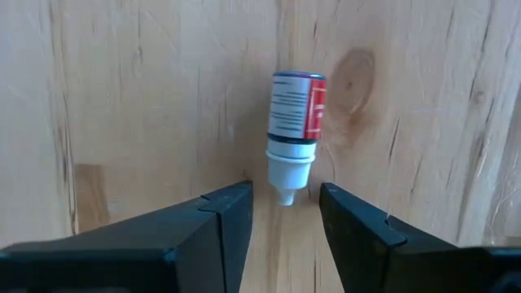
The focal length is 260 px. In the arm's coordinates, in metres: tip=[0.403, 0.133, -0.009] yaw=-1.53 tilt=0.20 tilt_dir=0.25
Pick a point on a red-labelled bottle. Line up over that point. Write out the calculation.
Red-labelled bottle: pixel (295, 129)
Going straight down, the gripper lands at: (291, 191)
Error right in the picture ≈ -0.001 m
Error up in the picture ≈ 0.028 m
Picture right, in the arm's axes = (cos(yaw), sin(yaw)) = (cos(-1.53), sin(-1.53)) = (0.041, -0.999)
Picture up, in the arm's axes = (-sin(yaw), cos(yaw)) = (0.999, 0.041)
Move = error right × picture right + error up × picture up = -0.001 × (0.041, -0.999) + 0.028 × (0.999, 0.041) = (0.028, 0.002) m
Target = tip + move = (0.403, 0.133) + (0.028, 0.002) = (0.431, 0.135) m
Distance to move = √(0.028² + 0.002²) = 0.028 m
Lined up before the move (within 0.02 m)? 0.028 ≥ 0.02, so no
